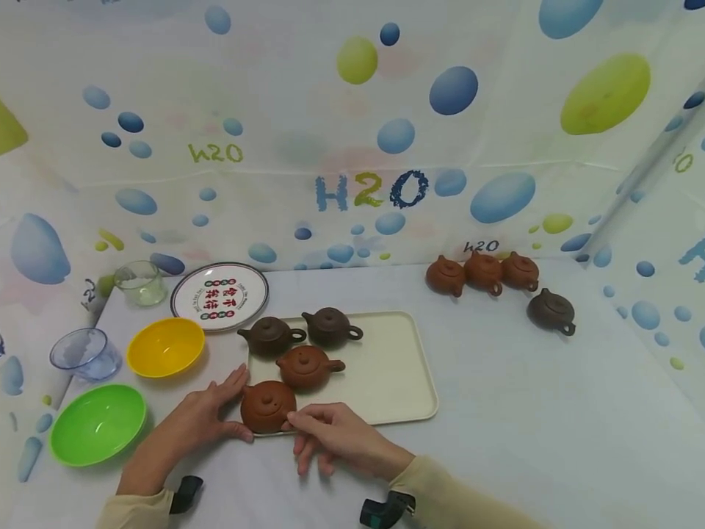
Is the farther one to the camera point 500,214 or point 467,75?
point 500,214

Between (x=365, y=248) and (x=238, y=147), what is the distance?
1.063ft

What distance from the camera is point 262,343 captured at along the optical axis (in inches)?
22.48

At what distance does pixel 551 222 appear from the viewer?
0.73 m

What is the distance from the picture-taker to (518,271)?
0.73m

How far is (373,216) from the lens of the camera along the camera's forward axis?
66.3cm

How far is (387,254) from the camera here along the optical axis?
0.75 metres

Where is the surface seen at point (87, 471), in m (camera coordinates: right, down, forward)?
(-0.357, 0.310, 0.474)

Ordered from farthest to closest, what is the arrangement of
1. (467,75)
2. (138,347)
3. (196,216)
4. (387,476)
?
(196,216) > (138,347) > (467,75) > (387,476)

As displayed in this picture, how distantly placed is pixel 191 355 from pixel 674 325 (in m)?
0.81

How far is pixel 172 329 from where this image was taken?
1.865ft

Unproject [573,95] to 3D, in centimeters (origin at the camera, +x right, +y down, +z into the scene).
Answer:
(32.5, -27.5, 51.6)

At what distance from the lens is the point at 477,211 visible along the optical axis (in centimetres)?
69.0

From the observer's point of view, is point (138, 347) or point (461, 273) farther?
point (461, 273)

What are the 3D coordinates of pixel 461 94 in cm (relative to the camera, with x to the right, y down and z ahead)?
(15.6, -26.8, 49.9)

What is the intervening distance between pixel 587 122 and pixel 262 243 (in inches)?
23.51

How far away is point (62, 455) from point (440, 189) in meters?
0.71

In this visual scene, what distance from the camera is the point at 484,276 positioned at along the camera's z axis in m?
0.71

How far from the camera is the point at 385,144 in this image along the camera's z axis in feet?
1.79

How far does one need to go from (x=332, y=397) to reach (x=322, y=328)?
12.2 centimetres

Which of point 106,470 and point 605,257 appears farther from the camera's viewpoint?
point 605,257

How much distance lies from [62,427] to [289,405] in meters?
0.31

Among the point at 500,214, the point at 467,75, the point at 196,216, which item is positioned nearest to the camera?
the point at 467,75
